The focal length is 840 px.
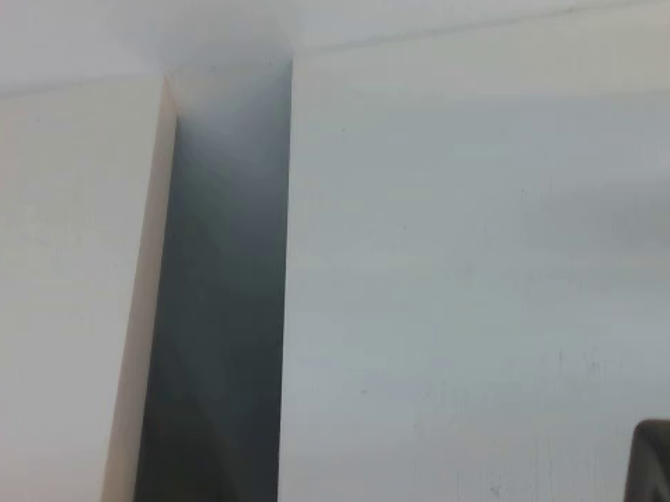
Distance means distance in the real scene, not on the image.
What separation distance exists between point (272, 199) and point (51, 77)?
186 mm

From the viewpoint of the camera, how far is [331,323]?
379 mm

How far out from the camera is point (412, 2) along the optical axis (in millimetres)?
585

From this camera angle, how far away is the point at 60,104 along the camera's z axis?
2.038 ft

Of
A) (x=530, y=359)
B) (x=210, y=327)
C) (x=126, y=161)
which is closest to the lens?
(x=530, y=359)

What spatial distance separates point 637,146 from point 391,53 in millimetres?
201

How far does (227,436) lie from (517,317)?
0.565 meters

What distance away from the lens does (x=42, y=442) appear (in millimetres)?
362

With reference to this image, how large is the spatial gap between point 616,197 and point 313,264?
152 mm

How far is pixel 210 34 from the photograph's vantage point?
60.0cm

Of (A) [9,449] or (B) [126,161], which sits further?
(B) [126,161]

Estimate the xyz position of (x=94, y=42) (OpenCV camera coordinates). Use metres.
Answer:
(-0.168, -0.146, 0.604)

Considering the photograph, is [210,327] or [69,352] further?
[210,327]

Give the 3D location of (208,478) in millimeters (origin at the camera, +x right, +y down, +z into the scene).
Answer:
(-134, 242, 901)

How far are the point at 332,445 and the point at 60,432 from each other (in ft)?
0.406

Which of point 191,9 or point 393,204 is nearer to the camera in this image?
point 393,204

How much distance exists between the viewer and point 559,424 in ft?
1.015

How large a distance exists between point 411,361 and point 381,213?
11.0 centimetres

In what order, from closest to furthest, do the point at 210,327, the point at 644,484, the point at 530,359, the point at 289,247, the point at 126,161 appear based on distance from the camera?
the point at 644,484 → the point at 530,359 → the point at 289,247 → the point at 126,161 → the point at 210,327

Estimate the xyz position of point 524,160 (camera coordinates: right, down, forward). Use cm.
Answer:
(10.2, -4.9, 45.3)

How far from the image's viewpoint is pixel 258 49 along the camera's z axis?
23.93 inches

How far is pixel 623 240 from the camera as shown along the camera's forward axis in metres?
0.386

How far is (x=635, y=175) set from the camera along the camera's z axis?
1.389ft
